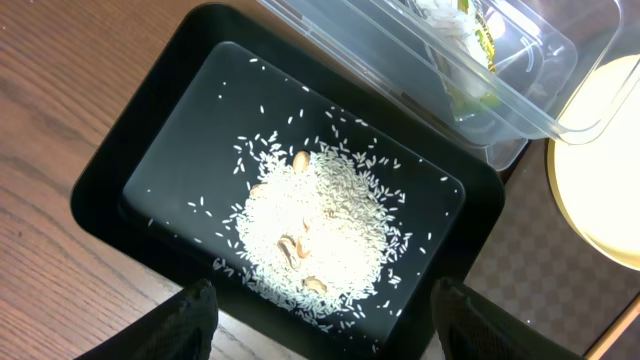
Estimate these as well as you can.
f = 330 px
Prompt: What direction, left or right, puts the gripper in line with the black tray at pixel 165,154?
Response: left

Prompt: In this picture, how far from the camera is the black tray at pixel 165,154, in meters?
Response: 0.261

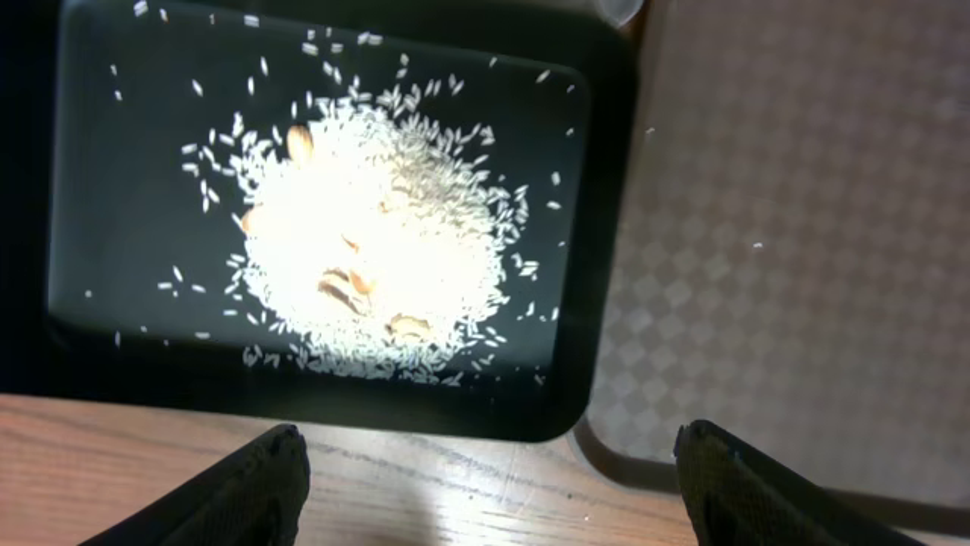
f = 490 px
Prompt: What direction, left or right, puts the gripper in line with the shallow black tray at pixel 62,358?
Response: left

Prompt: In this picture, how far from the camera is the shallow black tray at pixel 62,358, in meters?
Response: 0.232

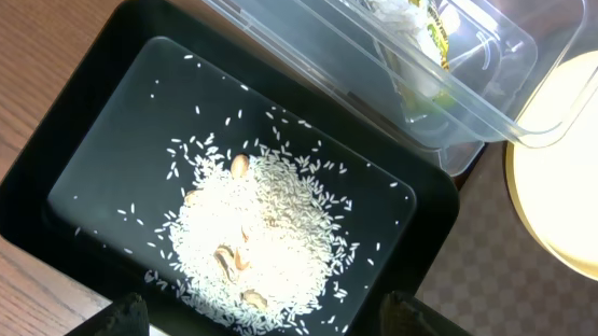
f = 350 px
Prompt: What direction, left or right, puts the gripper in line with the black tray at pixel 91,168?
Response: left

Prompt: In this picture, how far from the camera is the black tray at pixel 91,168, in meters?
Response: 0.261

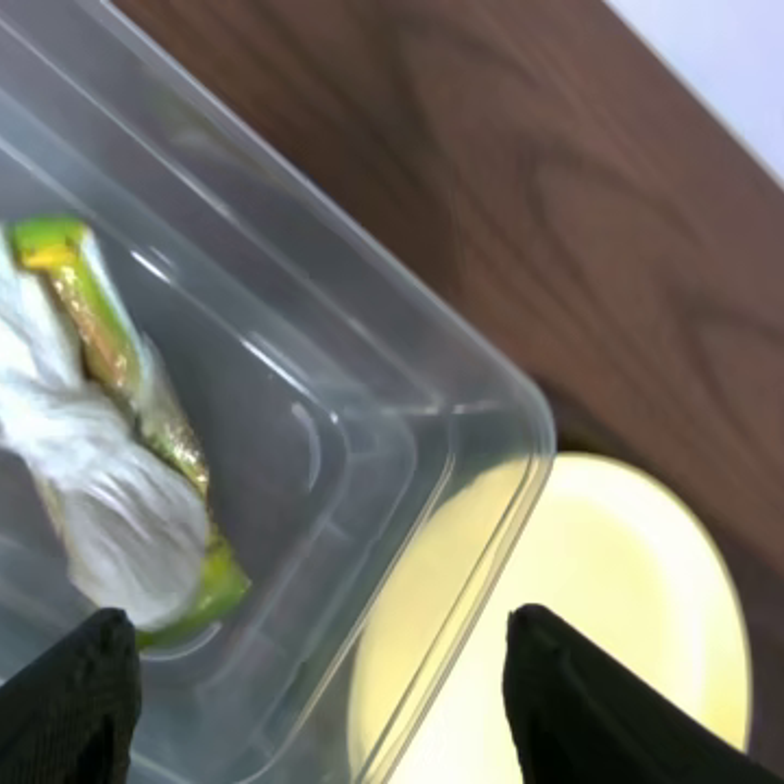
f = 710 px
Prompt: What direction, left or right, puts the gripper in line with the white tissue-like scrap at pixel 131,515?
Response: left

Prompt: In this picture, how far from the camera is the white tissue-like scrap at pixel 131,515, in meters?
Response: 0.206

